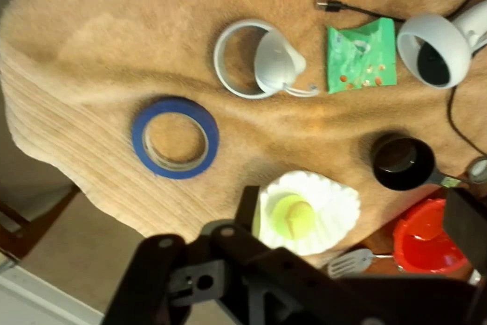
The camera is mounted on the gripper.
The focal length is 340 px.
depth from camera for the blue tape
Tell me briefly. 42.2 cm or so.
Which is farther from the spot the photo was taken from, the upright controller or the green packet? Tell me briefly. The green packet is more distant.
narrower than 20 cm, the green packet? yes
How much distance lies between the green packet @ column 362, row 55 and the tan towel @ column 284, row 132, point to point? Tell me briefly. It's about 14.0 cm.
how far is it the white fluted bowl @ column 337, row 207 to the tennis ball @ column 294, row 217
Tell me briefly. I'd say 6.8 cm.
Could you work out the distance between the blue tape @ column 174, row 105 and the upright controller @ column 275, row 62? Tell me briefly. ~15.8 cm
